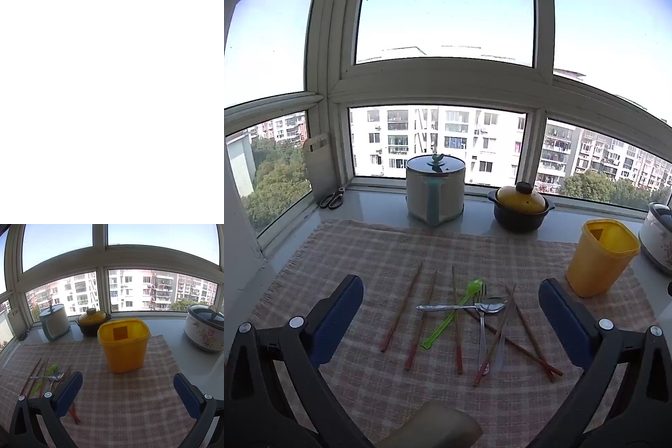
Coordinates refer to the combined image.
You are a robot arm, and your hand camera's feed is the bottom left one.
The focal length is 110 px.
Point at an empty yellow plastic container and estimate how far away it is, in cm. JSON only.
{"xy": [124, 344], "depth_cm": 27.5}
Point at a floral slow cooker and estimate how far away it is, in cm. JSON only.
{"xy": [208, 330], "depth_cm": 35.6}
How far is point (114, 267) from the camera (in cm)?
51.0
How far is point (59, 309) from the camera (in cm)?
48.8
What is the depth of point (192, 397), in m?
0.068
